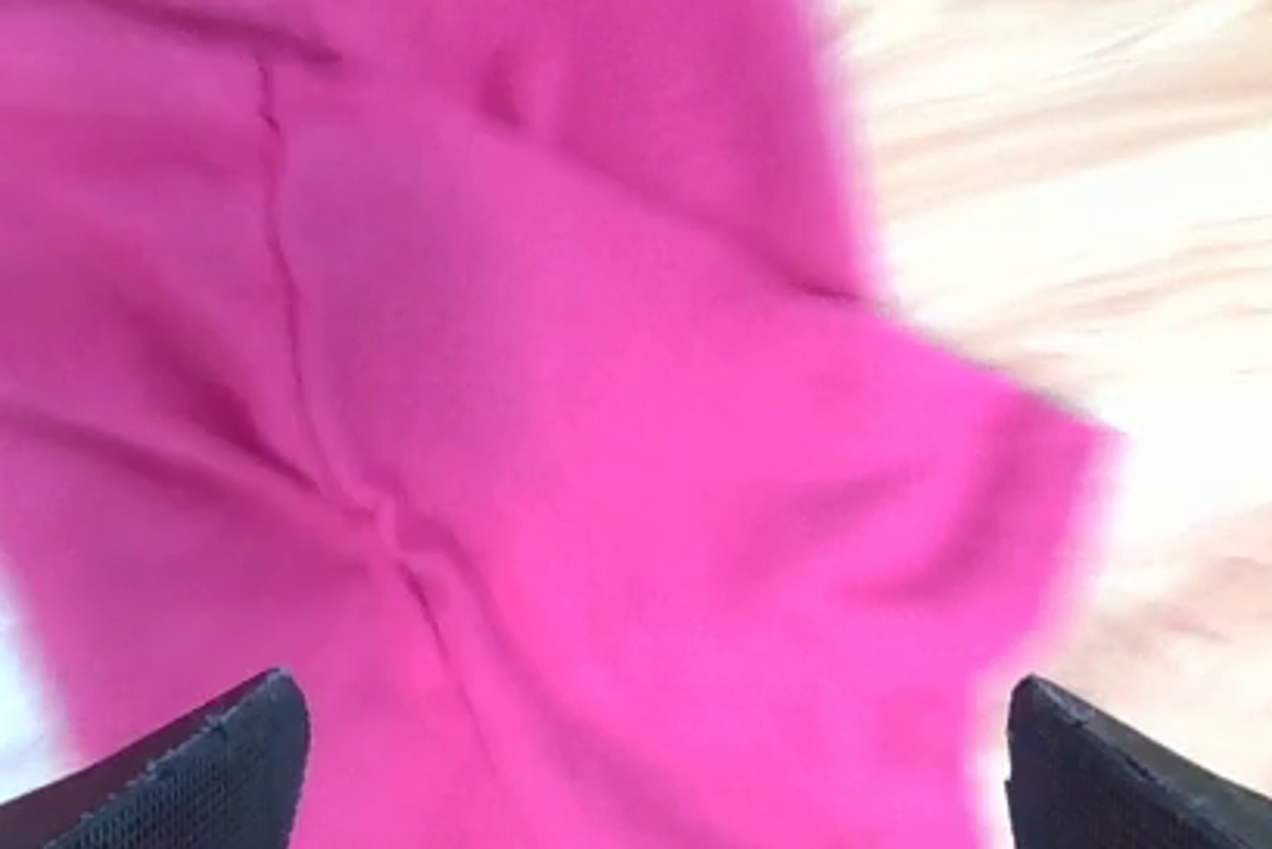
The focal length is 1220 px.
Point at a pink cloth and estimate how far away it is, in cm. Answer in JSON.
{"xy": [352, 244], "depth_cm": 21.1}
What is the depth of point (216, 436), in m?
0.216
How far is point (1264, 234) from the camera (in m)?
0.295
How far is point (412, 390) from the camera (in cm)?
22.8
